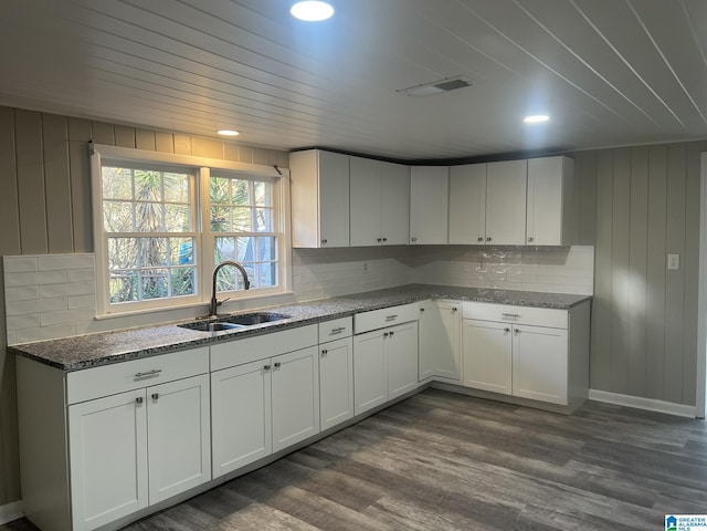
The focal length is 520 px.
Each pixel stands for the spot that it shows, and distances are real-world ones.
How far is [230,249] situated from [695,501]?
3288mm

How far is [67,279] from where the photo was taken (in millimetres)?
2926

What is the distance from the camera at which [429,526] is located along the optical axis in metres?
2.64

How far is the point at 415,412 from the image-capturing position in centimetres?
432

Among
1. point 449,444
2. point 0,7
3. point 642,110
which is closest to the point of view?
point 0,7

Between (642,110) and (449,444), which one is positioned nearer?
(642,110)

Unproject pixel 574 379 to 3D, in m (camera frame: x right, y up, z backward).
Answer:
(1.80, -0.93, -4.24)

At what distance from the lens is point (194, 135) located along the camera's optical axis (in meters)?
3.55

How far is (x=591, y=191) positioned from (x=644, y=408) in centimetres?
186

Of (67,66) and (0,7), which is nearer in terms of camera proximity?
(0,7)

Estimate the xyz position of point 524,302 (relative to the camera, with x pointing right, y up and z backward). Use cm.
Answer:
(139, -30, -425)

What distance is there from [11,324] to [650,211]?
4.51 m

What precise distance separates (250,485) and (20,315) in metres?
1.58

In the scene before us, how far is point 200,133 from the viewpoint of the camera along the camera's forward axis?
11.5 ft

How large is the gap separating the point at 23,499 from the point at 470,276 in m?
3.99

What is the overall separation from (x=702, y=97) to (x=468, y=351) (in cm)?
261

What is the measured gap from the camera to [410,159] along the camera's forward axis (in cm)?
512

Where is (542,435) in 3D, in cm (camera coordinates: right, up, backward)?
(138, -123, -379)

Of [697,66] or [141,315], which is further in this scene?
[141,315]

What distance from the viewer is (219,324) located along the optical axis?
11.4 feet

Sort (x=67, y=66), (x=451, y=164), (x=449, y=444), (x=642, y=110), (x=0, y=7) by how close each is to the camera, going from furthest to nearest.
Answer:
1. (x=451, y=164)
2. (x=449, y=444)
3. (x=642, y=110)
4. (x=67, y=66)
5. (x=0, y=7)

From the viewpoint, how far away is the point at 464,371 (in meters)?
4.64

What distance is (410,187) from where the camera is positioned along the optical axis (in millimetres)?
5086
